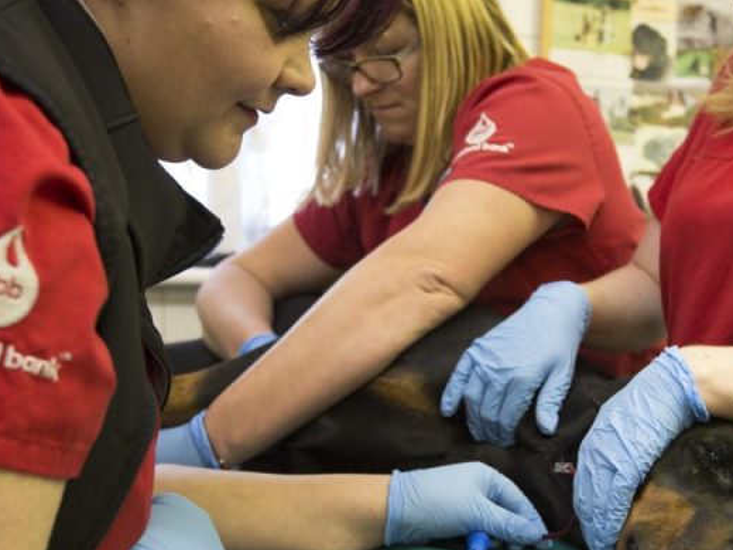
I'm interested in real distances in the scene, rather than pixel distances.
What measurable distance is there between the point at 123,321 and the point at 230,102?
244 millimetres

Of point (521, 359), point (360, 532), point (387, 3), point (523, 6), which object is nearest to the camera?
point (387, 3)

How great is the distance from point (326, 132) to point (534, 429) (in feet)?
2.81

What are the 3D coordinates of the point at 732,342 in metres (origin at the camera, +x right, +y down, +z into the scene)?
(0.48, 0.09, 1.15)

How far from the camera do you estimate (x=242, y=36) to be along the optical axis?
76 centimetres

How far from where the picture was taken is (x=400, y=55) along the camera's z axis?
168 cm

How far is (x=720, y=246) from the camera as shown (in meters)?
1.14

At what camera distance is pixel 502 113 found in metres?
1.51

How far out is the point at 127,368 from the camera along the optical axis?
69cm

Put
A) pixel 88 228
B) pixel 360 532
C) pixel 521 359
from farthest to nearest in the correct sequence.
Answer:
1. pixel 521 359
2. pixel 360 532
3. pixel 88 228

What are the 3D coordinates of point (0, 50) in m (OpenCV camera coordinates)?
(-0.22, -0.13, 0.58)

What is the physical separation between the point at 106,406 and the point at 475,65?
1.23 meters

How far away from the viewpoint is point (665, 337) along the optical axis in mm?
1582

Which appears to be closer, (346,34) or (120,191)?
(120,191)

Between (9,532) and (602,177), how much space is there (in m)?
1.28

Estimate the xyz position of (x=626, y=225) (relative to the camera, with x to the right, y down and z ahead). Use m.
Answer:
(0.49, -0.09, 1.70)

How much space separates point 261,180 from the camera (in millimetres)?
2856

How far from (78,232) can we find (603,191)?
1193mm

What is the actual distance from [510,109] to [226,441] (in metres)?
0.69

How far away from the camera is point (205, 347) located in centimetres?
225

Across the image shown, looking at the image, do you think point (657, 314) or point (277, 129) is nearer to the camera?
point (657, 314)

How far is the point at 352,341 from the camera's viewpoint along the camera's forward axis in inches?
54.0
